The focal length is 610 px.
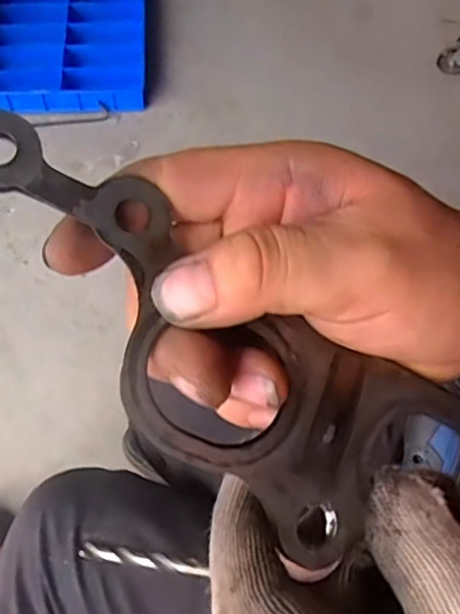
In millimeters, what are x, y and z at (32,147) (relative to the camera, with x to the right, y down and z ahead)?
(-58, -47, 177)

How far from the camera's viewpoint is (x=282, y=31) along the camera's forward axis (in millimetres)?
1312

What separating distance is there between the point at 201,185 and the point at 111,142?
1126 mm

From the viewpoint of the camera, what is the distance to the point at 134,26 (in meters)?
1.322

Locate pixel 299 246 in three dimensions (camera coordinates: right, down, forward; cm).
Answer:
(1.9, -1.7, 16.5)

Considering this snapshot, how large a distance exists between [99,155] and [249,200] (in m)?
1.119

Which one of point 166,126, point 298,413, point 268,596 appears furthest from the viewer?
point 166,126

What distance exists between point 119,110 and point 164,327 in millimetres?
1178

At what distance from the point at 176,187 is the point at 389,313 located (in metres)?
0.074

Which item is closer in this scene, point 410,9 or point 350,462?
point 350,462

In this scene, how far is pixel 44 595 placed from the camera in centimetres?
41.8

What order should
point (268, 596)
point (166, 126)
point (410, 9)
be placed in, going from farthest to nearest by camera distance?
point (410, 9), point (166, 126), point (268, 596)

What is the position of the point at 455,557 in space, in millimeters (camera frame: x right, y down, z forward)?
(61, 67, 170)

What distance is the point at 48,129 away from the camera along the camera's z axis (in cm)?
124.9

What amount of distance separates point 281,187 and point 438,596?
0.119 metres

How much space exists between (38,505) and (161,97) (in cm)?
105.0

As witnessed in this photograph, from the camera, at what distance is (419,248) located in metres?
0.171

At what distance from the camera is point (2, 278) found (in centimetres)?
106.9

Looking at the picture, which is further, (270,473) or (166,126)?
(166,126)

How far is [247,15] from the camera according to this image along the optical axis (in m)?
1.331

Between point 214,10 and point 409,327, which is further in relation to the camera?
point 214,10

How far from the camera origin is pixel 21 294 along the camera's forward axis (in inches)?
41.68

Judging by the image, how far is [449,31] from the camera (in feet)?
4.522
